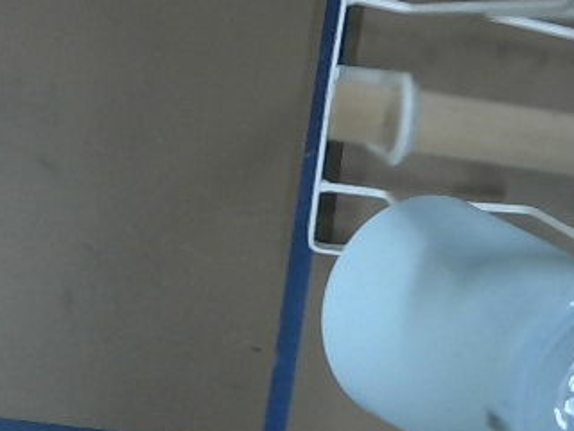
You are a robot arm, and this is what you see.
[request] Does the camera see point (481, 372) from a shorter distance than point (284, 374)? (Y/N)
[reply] Y
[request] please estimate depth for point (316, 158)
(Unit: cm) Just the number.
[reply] 34.7
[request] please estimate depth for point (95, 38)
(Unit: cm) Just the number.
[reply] 33.8
